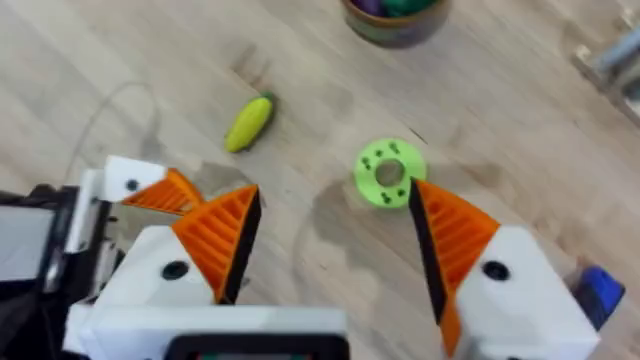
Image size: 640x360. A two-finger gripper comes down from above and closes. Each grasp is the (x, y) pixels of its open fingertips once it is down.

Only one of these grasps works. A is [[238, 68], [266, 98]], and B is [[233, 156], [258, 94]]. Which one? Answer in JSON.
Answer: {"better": "B", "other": "finger_hits_object"}

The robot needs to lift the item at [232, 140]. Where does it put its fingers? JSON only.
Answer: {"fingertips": [[249, 157], [255, 94]]}

